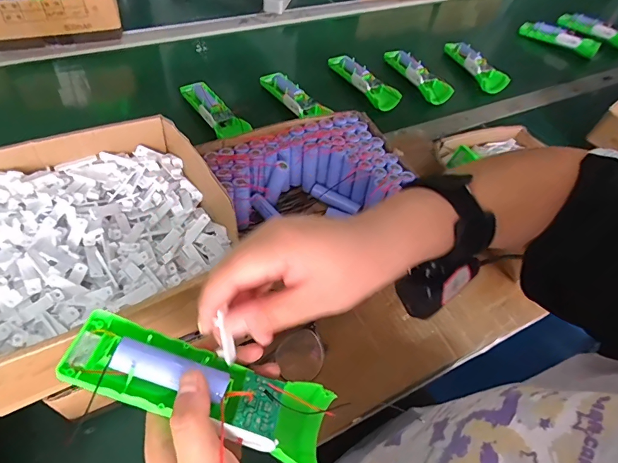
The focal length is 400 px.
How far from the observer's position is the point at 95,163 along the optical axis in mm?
378

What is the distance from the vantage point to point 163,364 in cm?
22.3

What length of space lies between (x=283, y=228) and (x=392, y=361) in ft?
0.848

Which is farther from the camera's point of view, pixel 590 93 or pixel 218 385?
pixel 590 93

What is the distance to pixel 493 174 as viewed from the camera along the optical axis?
0.358m

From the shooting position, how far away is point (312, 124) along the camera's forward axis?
51.4 centimetres

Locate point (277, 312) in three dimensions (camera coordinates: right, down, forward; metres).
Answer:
(-0.018, 0.046, 0.226)

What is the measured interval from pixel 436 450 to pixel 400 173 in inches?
12.00

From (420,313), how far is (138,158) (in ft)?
0.974

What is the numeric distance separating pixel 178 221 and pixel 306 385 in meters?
0.192

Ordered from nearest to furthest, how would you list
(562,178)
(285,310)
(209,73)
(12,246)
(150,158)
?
(285,310), (12,246), (562,178), (150,158), (209,73)

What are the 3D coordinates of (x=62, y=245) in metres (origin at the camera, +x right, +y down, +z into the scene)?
(-0.197, 0.011, 0.316)

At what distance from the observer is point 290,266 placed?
21.8 centimetres

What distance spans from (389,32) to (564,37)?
1.316 ft

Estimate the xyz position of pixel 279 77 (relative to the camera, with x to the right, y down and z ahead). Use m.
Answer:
(-0.049, -0.260, 0.678)

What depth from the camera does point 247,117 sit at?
1.101m

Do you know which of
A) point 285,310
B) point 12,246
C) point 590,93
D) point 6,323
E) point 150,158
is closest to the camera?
point 285,310

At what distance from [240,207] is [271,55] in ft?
2.311

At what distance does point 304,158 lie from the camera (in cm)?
50.1

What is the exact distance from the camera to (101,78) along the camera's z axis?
79.1 centimetres

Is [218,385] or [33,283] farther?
[33,283]

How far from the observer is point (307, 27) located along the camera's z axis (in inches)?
38.78

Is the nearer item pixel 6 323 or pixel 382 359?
pixel 6 323
